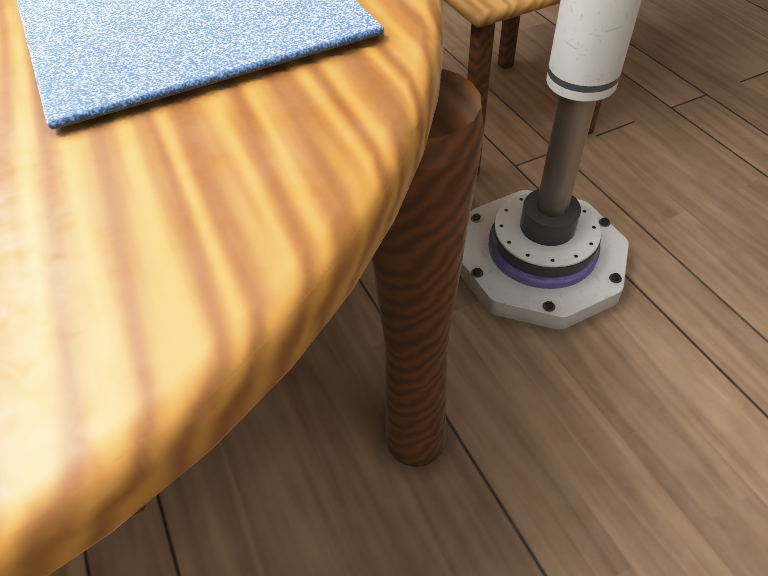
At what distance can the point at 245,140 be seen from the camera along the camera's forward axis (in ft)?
1.389

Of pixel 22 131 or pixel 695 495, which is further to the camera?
pixel 695 495

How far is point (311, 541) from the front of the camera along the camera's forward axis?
1021 millimetres

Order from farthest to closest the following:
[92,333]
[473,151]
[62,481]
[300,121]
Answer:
[473,151], [300,121], [92,333], [62,481]

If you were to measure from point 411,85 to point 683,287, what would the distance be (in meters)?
1.079

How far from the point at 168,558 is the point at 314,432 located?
0.314m

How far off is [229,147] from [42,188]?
0.398 feet

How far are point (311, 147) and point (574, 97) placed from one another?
0.723 metres

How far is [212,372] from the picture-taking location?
31.2 centimetres

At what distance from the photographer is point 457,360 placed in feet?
4.049

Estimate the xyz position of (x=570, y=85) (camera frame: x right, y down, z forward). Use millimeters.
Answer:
(299, -325, 995)

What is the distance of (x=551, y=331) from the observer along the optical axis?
4.167 ft

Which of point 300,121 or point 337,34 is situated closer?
point 300,121

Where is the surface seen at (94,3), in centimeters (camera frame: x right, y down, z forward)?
(-25.0, -24.5, 53.4)

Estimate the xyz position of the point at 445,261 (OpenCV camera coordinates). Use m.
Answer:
(0.068, -0.029, 0.686)

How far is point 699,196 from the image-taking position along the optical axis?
150.7 cm

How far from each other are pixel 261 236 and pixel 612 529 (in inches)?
35.34

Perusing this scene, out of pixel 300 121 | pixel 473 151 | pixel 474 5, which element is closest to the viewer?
pixel 300 121

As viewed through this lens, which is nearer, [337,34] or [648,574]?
[337,34]

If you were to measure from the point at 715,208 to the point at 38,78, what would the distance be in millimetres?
1461

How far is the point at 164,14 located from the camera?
517 millimetres

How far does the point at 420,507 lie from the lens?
105.0cm

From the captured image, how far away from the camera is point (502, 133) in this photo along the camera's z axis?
169.2 centimetres
